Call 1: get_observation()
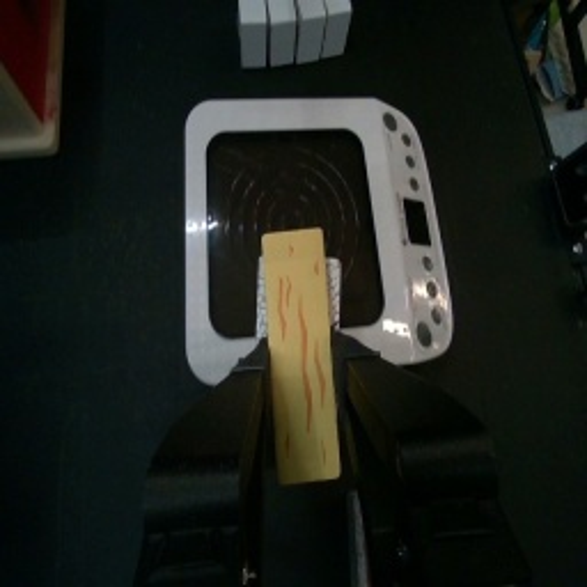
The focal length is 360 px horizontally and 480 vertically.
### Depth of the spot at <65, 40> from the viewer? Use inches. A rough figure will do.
11 inches

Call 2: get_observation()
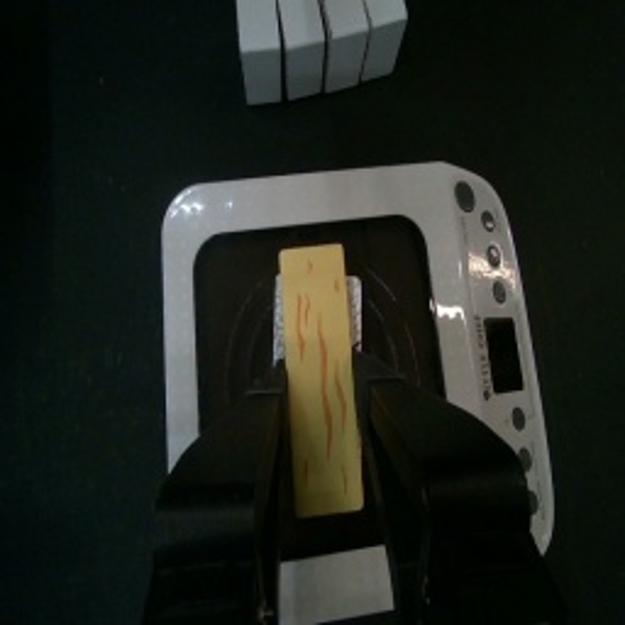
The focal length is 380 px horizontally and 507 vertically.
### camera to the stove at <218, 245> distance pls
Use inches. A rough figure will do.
8 inches

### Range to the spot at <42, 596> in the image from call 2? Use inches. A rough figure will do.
7 inches

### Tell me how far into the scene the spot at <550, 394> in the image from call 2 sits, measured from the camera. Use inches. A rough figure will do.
8 inches

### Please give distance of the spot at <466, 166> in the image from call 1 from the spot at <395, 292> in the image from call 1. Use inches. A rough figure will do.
5 inches

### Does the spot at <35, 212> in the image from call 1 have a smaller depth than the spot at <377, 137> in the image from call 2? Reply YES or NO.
NO

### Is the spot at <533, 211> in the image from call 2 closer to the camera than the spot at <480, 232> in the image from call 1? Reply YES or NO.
YES

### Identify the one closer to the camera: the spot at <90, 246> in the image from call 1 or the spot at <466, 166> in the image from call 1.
the spot at <90, 246> in the image from call 1

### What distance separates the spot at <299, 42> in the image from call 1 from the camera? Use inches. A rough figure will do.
11 inches

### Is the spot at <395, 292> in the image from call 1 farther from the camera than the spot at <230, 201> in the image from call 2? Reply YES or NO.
YES

